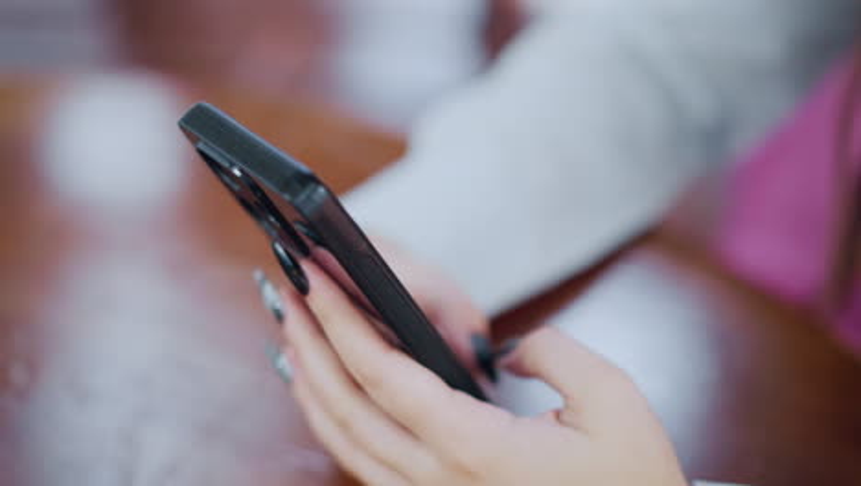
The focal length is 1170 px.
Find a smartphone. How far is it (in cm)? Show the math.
Pixel: (319, 236)
Endpoints: (190, 111), (484, 398)
Span in pixels = sqrt((484 - 190)^2 + (398 - 111)^2) = 411 px
Actual span: about 13.5 cm
Distance = focal length * actual span / span in pixels = 1170 * 13.5 / 411 = 38.4 cm
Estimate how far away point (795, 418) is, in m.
0.524
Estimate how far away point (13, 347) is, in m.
0.552
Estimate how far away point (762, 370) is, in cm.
54.8
